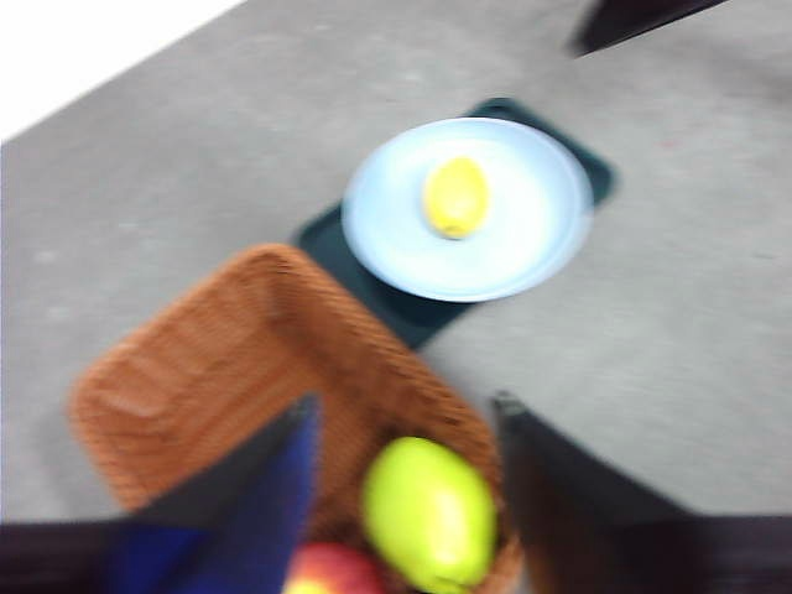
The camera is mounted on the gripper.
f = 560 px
If the red apple @ <326, 568> were turned to face away from the lemon @ <454, 191>, which way would it face in the image, right or left?
left

If paint floods the photo upward from the bottom, does the green pear-like fruit @ <430, 514> stay clear of it longer than the lemon @ <454, 191>?
no

If the two were slid sideways, each keeping its distance from the camera, until they overlapped in the picture, which of the lemon @ <454, 191> or the green pear-like fruit @ <430, 514> would be partly hidden?
the lemon

If the wrist camera rolled 180 degrees about its lens axis, on which side of the red apple @ <326, 568> would the lemon @ <454, 191> appear, right or left?
left

